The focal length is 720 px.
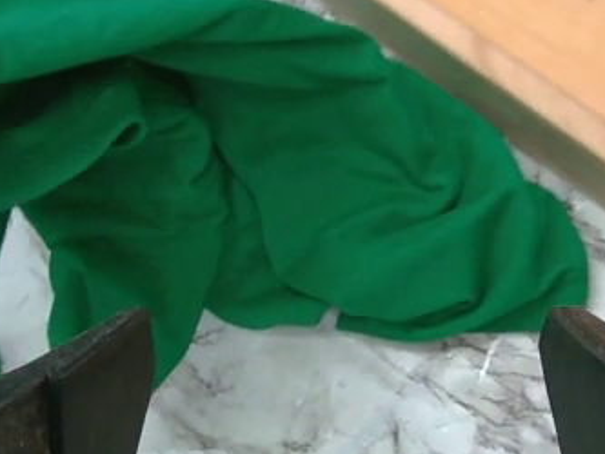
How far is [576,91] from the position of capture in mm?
369

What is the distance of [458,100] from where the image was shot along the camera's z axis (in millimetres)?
371

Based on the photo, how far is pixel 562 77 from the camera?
374mm

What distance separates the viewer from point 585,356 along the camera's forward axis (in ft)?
0.388

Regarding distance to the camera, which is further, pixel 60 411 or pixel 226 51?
pixel 226 51

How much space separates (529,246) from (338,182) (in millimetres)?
94

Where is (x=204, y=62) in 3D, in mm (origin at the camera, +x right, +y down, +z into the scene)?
(-38, -64, 287)

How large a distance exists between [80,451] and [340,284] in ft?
0.727

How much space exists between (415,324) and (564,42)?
17.8 centimetres

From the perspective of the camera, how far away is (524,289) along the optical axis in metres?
0.317

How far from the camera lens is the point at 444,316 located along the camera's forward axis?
12.99 inches

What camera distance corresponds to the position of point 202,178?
339 mm

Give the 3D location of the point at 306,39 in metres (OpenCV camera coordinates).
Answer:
(0.002, -0.077, 0.294)

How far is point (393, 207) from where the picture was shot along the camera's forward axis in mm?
337

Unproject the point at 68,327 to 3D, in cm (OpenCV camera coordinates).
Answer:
(-11.6, 5.0, 36.9)

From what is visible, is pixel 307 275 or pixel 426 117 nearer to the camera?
pixel 307 275

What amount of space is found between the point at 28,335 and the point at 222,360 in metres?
0.123

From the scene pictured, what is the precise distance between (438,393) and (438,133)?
5.09 inches

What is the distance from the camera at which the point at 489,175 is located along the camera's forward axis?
1.091ft

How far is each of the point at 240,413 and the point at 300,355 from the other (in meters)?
0.043

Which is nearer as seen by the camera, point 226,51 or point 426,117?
point 226,51

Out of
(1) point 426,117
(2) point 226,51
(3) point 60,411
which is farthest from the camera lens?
(1) point 426,117

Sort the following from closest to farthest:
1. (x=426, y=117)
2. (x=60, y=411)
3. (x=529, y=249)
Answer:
(x=60, y=411)
(x=529, y=249)
(x=426, y=117)
